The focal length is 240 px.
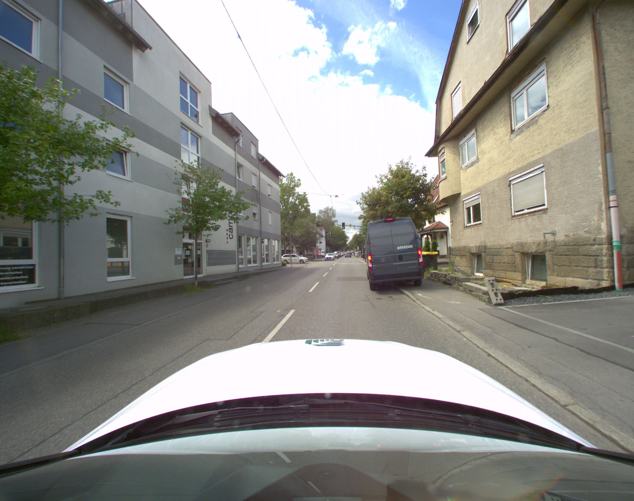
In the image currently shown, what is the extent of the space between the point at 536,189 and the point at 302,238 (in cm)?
3657

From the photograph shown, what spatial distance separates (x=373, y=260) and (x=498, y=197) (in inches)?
250

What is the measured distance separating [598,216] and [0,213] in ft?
46.8

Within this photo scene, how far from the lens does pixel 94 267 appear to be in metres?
8.72

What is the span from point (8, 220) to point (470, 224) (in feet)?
55.2

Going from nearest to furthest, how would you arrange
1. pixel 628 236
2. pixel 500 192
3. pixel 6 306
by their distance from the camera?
pixel 628 236, pixel 6 306, pixel 500 192

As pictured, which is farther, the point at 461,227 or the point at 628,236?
the point at 461,227

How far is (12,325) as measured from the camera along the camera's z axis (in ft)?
17.2

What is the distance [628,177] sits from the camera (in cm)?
617

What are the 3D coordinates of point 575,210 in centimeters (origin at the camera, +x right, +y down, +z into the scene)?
(739, -112, 691)

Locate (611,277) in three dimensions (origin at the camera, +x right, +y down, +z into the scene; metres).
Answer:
(7.48, 0.71, 6.12)

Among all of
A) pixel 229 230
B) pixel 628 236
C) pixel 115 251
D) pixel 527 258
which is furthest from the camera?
pixel 229 230

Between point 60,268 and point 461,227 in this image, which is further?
point 461,227

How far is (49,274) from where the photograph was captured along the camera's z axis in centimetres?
744

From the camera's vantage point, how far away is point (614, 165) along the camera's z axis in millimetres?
6197

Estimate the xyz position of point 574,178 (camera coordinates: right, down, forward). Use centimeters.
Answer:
(736, -203, 690)

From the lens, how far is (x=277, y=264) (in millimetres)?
26590

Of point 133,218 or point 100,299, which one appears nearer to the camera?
point 100,299

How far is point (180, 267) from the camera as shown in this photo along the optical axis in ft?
41.9

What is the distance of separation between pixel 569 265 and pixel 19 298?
16120 mm

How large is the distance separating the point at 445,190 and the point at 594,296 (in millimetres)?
9332

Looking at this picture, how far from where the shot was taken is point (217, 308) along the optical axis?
24.6 ft

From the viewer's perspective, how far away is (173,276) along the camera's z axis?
40.2ft
